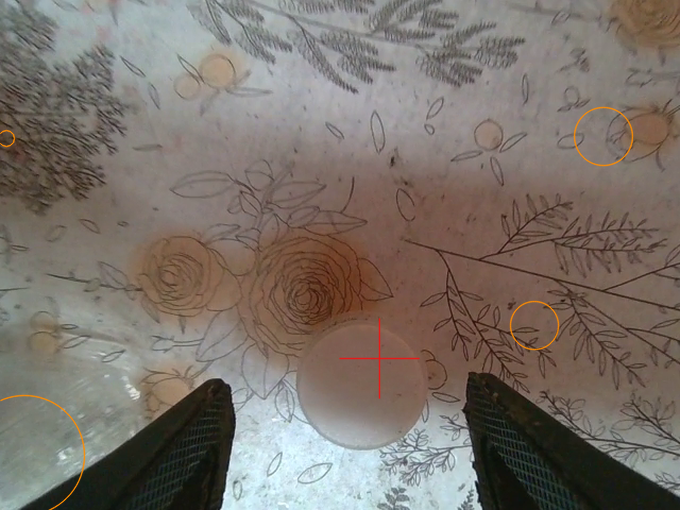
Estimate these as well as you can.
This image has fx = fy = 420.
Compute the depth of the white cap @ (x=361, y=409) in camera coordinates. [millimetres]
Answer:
122 mm.
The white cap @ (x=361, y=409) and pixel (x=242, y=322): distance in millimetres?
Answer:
46 mm.
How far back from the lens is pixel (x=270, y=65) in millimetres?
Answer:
132 mm.
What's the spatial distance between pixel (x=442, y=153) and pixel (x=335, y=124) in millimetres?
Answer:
35 mm.
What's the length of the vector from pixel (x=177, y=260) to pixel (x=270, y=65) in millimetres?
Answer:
70 mm.
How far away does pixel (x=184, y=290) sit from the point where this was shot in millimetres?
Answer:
134 mm.
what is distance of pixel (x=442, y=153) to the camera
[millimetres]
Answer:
130 mm.
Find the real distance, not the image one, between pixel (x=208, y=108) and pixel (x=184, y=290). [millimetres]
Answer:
59 mm.
